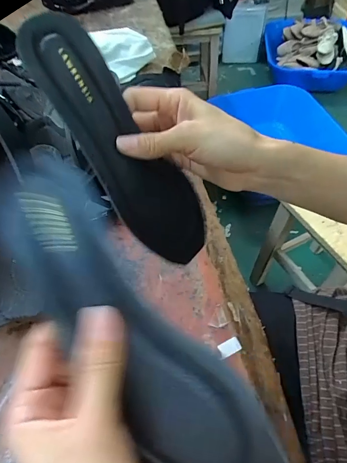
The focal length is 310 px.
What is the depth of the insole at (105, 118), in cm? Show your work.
Edge pixels: (28, 18), (193, 258)
True size ~ 24.2 cm
Apparent size = sqrt((193 - 28)**2 + (258 - 18)**2) = 291 px
Depth = focal length * true size / apparent size = 310 * 24.2 / 291 = 25.8 cm
